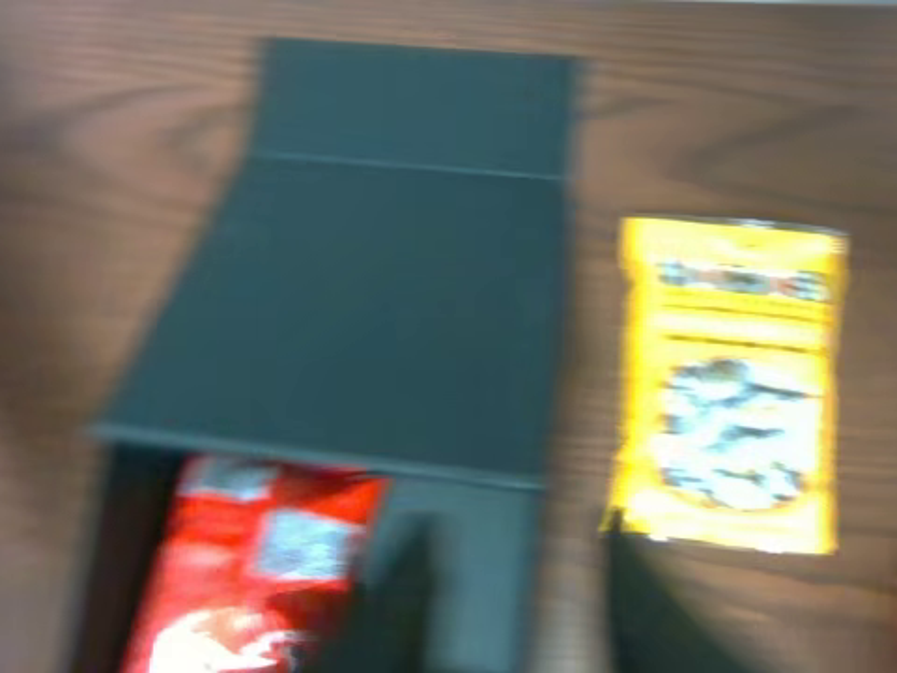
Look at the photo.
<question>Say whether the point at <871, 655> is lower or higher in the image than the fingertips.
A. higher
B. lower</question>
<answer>B</answer>
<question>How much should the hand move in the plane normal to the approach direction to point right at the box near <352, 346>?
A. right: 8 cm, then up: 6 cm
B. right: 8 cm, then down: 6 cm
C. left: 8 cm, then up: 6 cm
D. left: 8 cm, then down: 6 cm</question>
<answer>D</answer>
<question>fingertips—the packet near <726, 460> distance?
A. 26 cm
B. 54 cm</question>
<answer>A</answer>
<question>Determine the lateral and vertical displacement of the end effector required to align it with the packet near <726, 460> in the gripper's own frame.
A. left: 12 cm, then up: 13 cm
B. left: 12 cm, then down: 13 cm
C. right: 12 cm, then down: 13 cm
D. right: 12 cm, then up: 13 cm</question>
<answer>C</answer>
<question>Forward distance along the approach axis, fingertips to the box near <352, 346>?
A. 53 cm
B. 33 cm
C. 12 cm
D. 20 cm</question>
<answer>D</answer>
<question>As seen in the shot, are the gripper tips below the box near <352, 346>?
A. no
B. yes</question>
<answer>B</answer>
